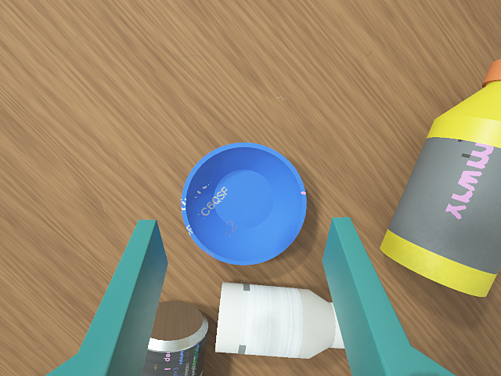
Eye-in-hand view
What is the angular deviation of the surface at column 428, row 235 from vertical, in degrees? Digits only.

39

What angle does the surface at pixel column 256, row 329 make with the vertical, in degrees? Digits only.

74

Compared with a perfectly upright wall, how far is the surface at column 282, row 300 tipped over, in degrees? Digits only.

24

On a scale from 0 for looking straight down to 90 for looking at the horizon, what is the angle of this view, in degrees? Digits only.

10

